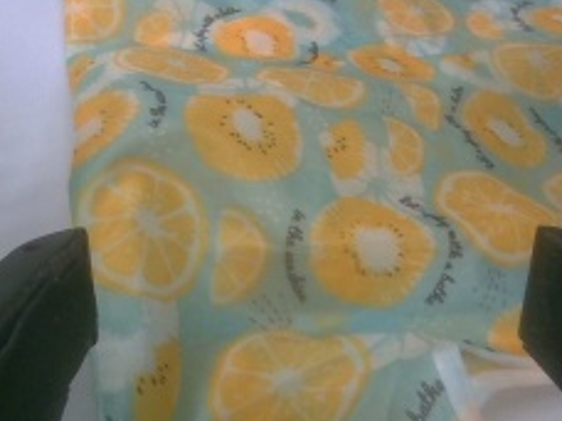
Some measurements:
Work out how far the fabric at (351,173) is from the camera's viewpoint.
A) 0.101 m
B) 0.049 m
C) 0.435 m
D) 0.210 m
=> D)
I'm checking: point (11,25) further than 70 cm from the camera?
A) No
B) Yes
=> A)
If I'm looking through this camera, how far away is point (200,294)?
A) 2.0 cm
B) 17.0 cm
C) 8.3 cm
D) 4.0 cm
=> B)
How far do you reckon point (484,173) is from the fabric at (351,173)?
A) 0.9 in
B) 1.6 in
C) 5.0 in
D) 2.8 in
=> D)
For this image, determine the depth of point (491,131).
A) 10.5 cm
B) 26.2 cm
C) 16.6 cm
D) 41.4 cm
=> B)
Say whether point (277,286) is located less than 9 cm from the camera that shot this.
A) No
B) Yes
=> A)
